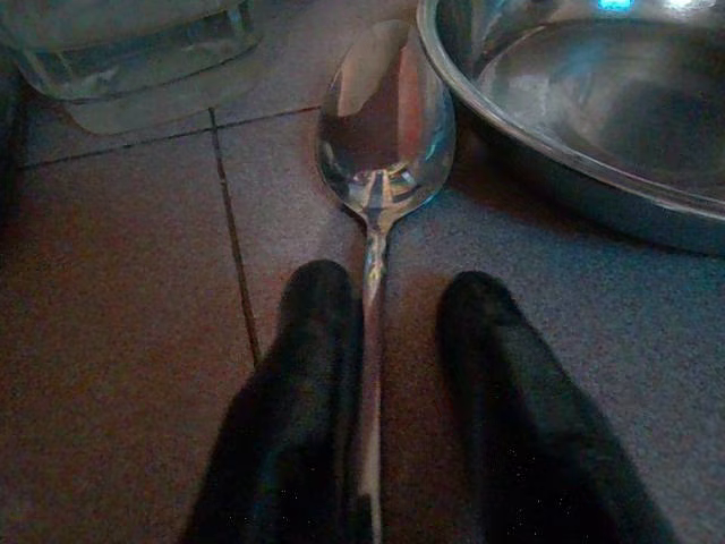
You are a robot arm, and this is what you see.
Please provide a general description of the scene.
A shiny metal spoon lies on a tiled surface, with its handle extending between two dark gripper fingers. Part of a round metal basin is visible at the upper right, and a clear, transparent container stands at the upper left. The lighting is dim.
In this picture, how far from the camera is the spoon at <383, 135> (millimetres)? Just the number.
127
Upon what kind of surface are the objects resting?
The objects are resting on a tiled surface with dark joint lines.
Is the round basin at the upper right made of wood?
No, it appears to be shiny metal.
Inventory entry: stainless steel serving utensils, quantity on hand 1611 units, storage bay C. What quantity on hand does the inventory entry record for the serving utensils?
The inventory entry records a quantity on hand of 1611 units.
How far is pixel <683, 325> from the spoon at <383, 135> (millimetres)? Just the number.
89
